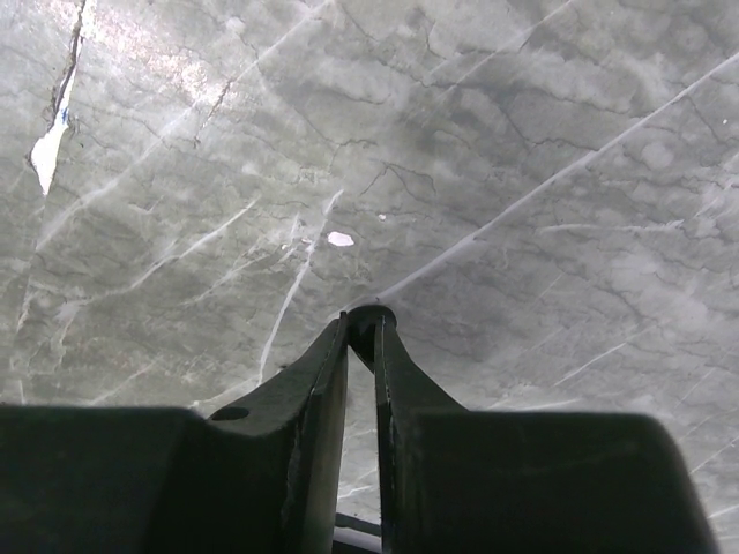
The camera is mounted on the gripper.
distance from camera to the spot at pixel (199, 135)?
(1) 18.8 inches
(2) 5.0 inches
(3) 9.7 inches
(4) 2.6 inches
2

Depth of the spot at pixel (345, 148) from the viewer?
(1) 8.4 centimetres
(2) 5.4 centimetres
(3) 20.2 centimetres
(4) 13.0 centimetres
4

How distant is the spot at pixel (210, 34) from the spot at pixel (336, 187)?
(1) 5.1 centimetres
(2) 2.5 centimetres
1

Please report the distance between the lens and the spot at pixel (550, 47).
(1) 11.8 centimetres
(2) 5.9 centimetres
1

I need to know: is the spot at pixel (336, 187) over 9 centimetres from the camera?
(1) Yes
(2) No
1

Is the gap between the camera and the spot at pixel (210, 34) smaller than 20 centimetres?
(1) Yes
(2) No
1

